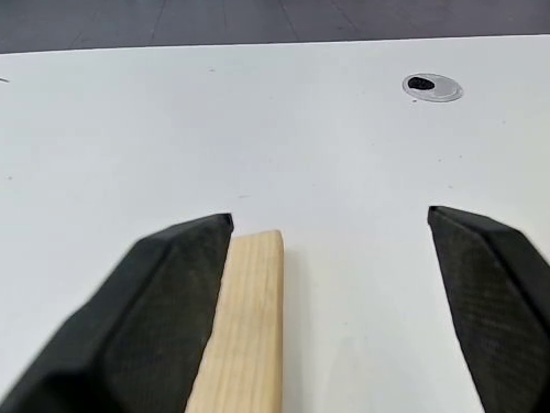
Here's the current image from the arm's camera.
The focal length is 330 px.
For this image, determine the depth of the surface at (400, 84).
A. 0.16 m
B. 0.70 m
C. 0.34 m
D. 0.08 m
Answer: C
distance from the surface at (400, 84) to the surface at (189, 61)?
A. 0.85 m
B. 0.45 m
C. 0.23 m
Answer: C
Which is further off, the surface at (383, 387) or the surface at (189, 61)?
A. the surface at (189, 61)
B. the surface at (383, 387)
Answer: A
Which object lies further away from the lens, the surface at (363, 305) or the surface at (111, 94)?
A. the surface at (111, 94)
B. the surface at (363, 305)
Answer: A
The surface at (513, 181) further away than the surface at (234, 87)?
A. No
B. Yes
Answer: A
